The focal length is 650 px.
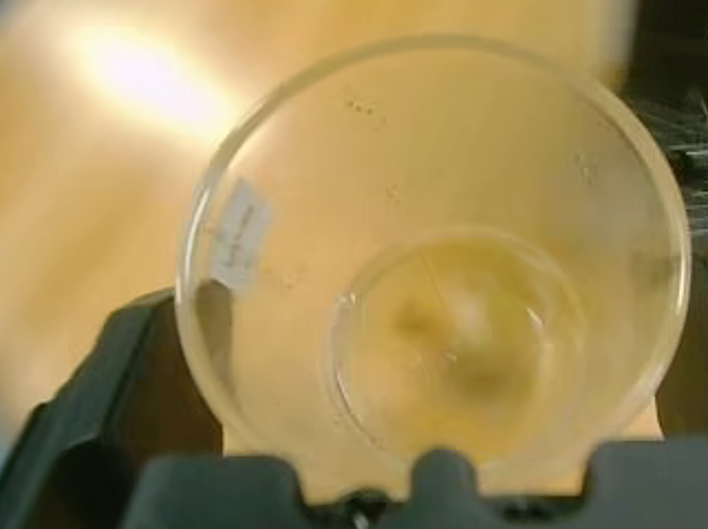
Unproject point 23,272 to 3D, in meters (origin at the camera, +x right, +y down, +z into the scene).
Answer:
(-0.153, 0.005, 0.328)

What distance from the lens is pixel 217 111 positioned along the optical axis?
338 mm

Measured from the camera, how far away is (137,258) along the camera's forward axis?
12.39 inches

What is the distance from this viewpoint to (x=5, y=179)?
1.163 ft

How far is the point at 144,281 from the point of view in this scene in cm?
30.9

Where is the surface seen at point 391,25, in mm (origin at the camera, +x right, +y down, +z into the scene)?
(19, -117, 333)

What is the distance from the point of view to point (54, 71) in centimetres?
37.7

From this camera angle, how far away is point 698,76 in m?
0.226

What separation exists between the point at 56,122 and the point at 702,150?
309mm

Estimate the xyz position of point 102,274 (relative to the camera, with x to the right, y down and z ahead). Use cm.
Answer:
(-11.4, 0.5, 31.6)

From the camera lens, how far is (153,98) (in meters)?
0.352

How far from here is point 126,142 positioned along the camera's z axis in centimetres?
34.5

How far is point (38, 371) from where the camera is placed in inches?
11.97
